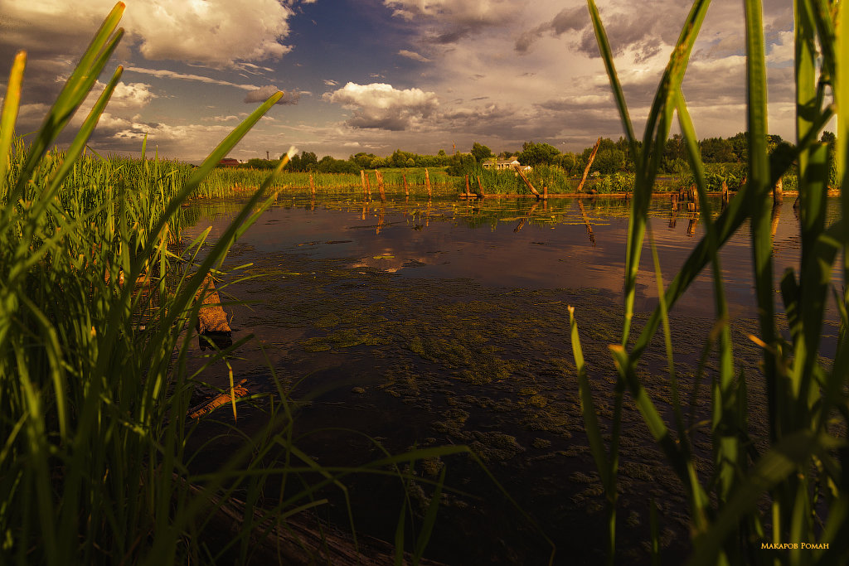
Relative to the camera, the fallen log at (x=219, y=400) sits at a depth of 9.2 ft.
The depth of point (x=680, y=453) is 6.5 ft.
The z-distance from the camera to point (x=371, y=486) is 8.5 ft.
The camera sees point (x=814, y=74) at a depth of 6.5 ft.
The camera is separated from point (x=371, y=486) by 8.5 ft.
